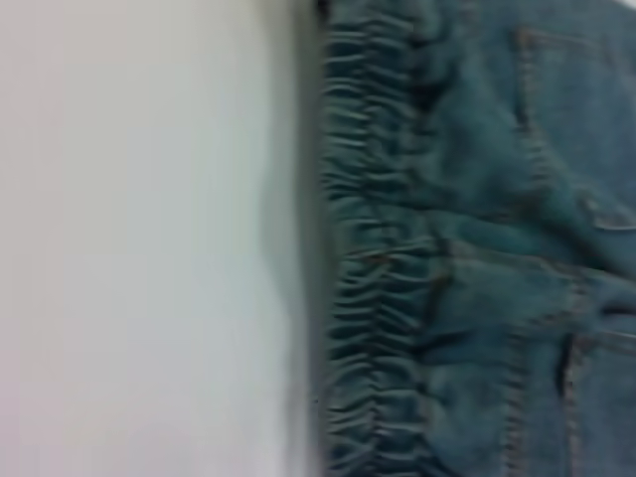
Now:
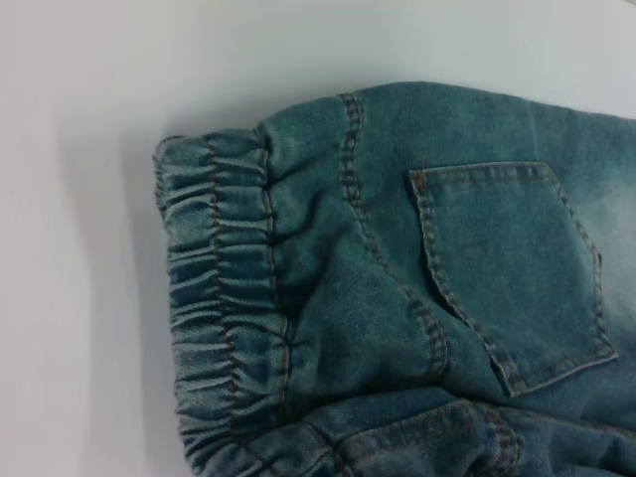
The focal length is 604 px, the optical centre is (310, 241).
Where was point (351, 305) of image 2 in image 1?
[473, 112]
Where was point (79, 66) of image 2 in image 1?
out of view
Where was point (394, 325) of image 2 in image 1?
[506, 137]
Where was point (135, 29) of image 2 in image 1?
out of view
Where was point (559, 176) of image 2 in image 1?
out of view
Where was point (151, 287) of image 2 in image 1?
[307, 65]
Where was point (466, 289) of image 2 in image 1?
[553, 142]
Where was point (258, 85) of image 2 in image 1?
out of view
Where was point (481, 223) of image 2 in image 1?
[569, 90]
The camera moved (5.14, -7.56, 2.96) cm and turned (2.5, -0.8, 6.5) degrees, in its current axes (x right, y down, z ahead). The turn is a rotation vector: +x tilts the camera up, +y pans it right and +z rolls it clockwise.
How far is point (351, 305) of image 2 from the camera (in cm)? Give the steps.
In image 1: (473, 112)
Lens distortion: small
Without the rotation = (473, 112) rotated by (-2.5, 0.8, -6.5) degrees = (466, 121)
Shift in y = 121 − 305 = -184 px
Pixels from centre = 121 − 241 = -120 px
Depth = (focal length × move down − pixels from centre × move ahead) / shift = (604 × (-7.56) − (-120) × 2.96) / (-184) = (-4566.24 − (-355.2)) / (-184) = -4211.04 / (-184) = 22.9 cm
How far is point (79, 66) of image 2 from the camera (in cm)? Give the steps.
In image 1: out of view, so can't triangulate
Estimated depth ≈ 22.2 cm
